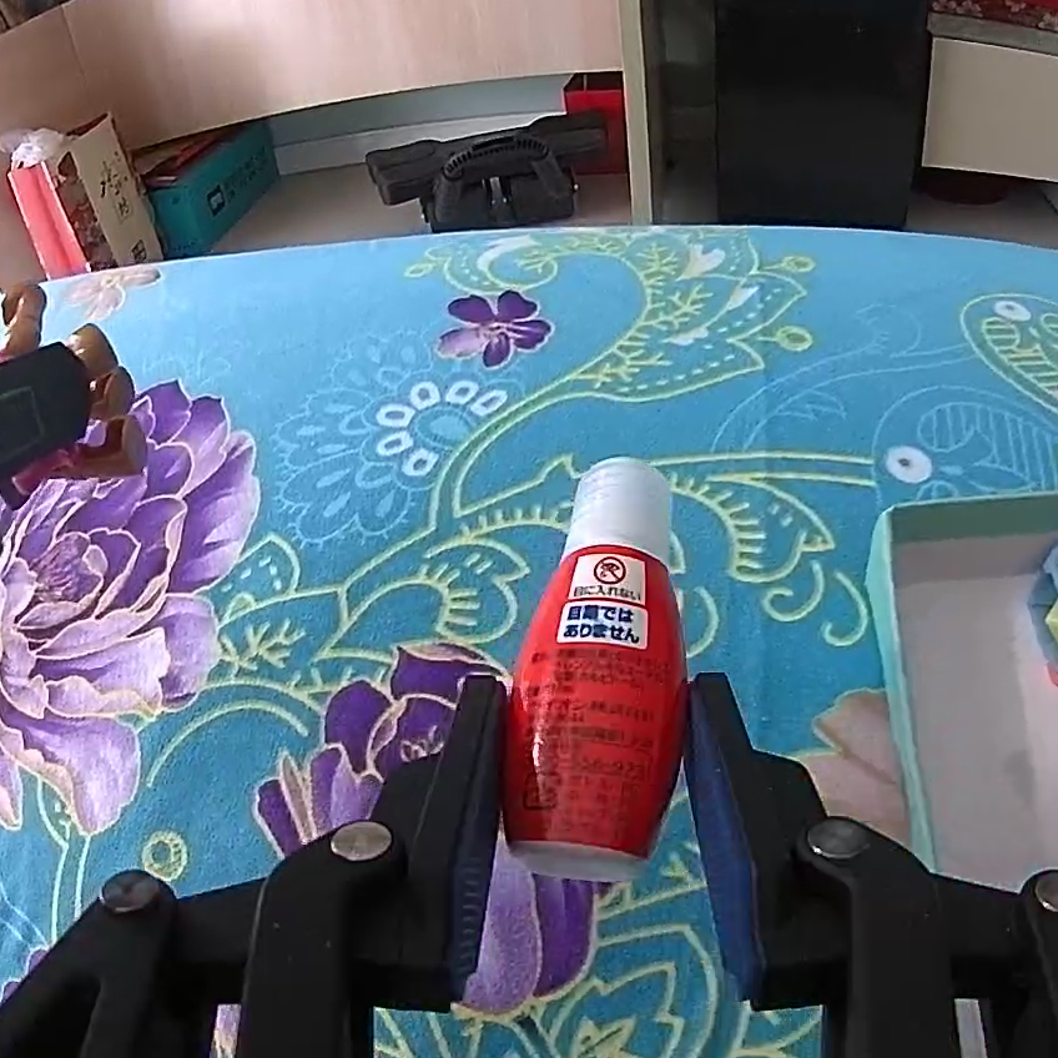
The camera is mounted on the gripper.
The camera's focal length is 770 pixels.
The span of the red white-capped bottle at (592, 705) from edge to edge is 26 millimetres.
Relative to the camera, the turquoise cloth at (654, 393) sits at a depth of 253 millimetres.
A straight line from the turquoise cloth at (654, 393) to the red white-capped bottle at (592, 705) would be 162 millimetres long.
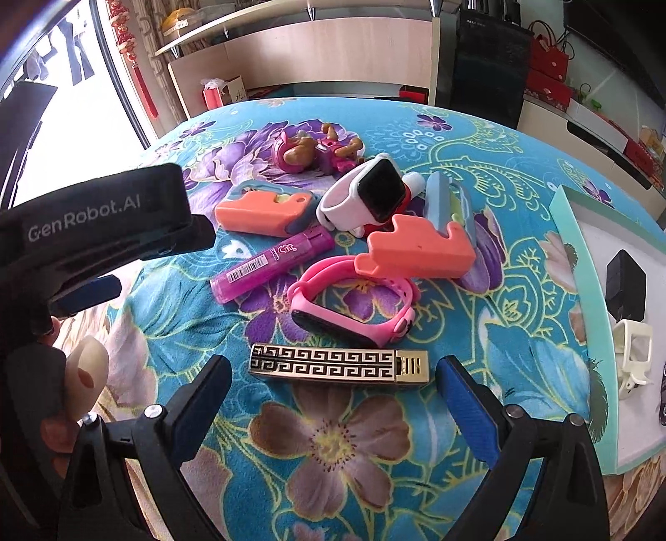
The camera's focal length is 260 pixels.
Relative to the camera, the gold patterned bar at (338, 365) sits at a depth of 105 millimetres.
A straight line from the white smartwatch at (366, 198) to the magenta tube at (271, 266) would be 68 millimetres long.
